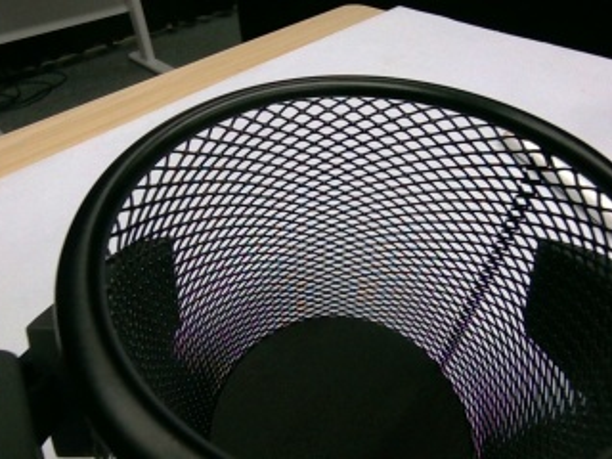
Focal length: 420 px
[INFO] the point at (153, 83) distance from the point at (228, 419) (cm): 35
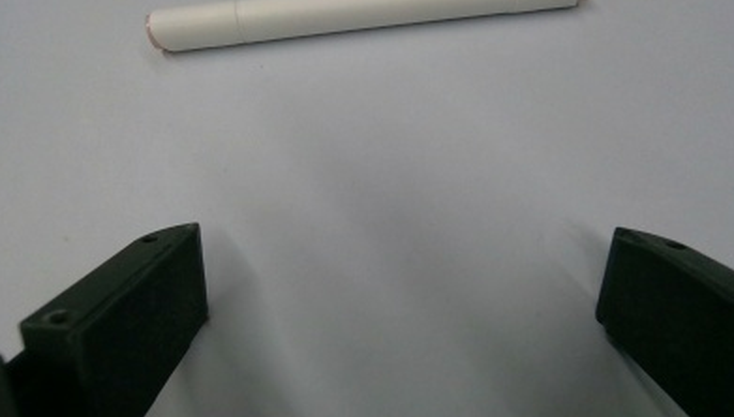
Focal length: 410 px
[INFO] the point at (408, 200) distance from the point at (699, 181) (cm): 8
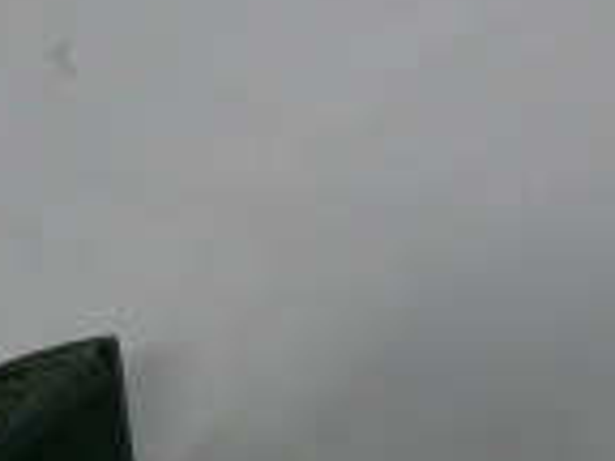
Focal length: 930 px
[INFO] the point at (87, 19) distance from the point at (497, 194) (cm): 7
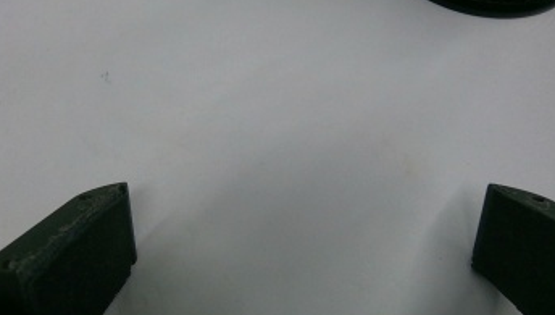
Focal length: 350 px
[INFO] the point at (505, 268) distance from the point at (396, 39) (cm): 9
